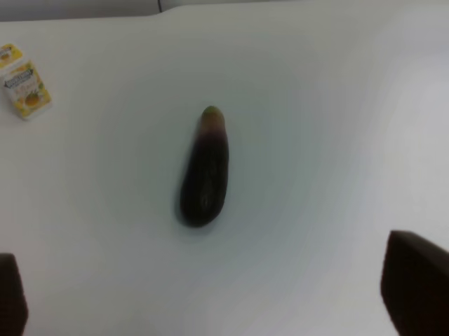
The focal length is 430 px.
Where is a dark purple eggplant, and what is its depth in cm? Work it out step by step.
Location: (205, 185)
Endpoints: (188, 163), (227, 171)
Apparent size = √((227 − 188)² + (171 − 163)²) = 40 px
Real size ≈ 3.9 cm
Depth = focal length × real size ÷ apparent size = 430 × 3.9 ÷ 40 = 41.9 cm
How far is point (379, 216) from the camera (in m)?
0.417
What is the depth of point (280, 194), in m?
0.435
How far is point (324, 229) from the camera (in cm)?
41.1
